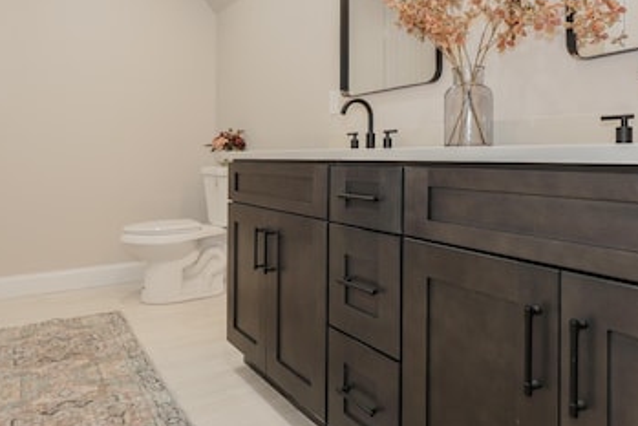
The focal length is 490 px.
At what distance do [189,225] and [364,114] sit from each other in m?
1.49

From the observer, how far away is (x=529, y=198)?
890 millimetres

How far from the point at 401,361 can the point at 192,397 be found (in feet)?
3.23

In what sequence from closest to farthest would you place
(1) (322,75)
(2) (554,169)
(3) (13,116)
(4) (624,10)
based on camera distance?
(2) (554,169) → (4) (624,10) → (1) (322,75) → (3) (13,116)

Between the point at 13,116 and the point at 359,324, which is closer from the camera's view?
the point at 359,324

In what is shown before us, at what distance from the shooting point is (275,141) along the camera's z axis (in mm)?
2902

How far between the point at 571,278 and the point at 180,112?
3.18 meters

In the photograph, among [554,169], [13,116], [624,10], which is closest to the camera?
[554,169]

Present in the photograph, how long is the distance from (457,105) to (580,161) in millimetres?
630

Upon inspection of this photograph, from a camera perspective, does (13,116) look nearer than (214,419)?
No

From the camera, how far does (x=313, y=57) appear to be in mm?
2468

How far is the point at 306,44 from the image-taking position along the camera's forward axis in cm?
251

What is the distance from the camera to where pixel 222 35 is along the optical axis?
3490mm

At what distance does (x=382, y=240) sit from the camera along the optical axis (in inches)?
48.8

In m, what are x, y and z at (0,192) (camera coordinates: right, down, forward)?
(-1.94, -0.14, 3.05)

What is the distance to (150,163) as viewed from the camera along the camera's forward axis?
11.4 ft

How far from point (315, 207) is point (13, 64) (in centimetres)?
257

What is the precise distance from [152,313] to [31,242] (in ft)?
3.34

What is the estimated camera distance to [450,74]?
1.73 metres

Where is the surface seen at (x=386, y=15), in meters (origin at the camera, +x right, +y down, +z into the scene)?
(0.28, -0.82, 1.94)

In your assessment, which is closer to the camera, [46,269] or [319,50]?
[319,50]

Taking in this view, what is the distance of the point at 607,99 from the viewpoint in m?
1.24

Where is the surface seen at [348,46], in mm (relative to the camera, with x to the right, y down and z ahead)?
(137, -777, 2190)
